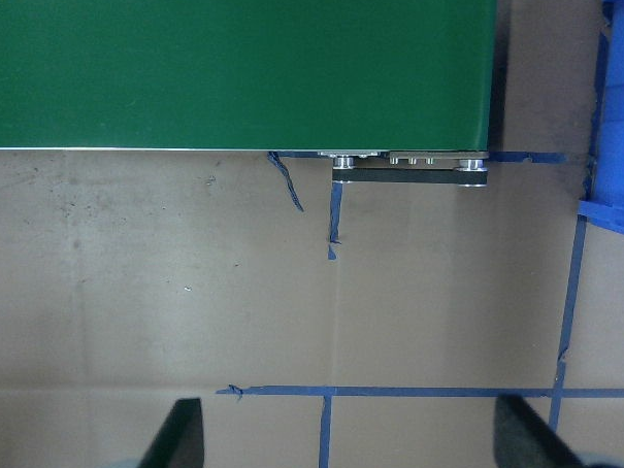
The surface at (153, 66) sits 36 centimetres from the camera.
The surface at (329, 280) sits 47 centimetres from the camera.
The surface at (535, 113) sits 44 centimetres from the camera.
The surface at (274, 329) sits 48 centimetres from the camera.
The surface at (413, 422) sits 50 centimetres from the camera.
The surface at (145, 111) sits 37 centimetres from the camera.
